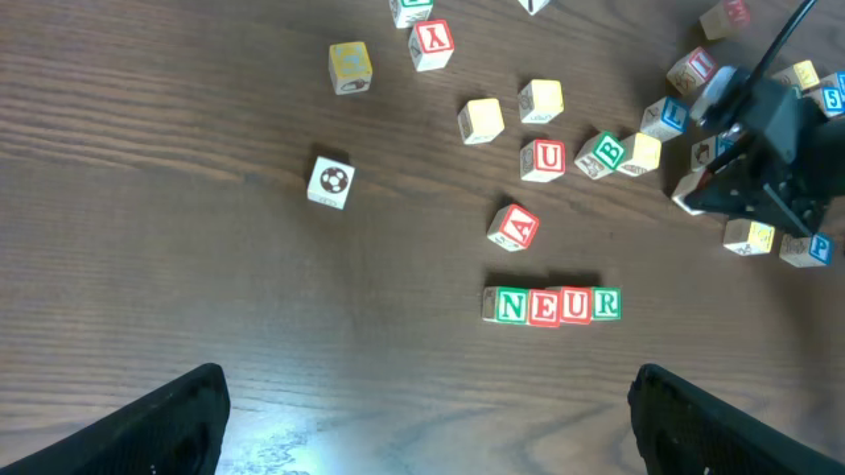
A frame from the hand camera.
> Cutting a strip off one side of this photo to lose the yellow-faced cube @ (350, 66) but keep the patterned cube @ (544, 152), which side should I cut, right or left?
left
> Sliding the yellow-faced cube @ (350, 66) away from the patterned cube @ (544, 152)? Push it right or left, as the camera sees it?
left
